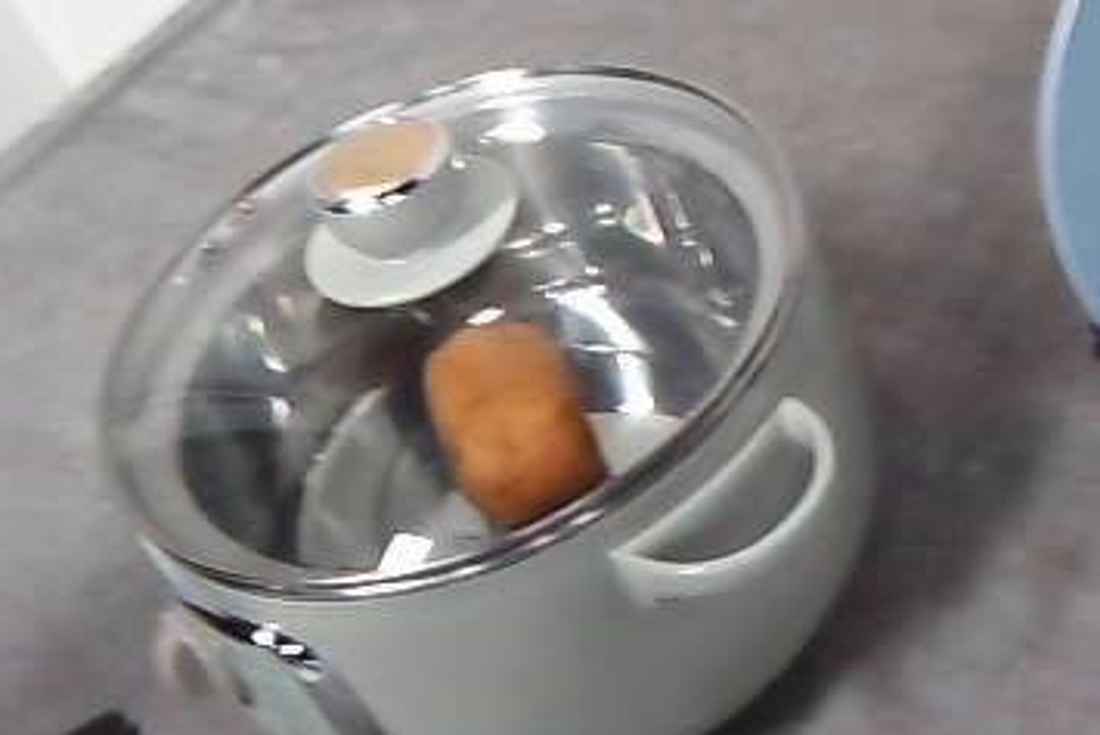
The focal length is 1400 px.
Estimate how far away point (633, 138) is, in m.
0.51
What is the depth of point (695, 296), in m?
0.52
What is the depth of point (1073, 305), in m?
0.56
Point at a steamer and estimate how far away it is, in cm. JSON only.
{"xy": [677, 665], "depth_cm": 41.3}
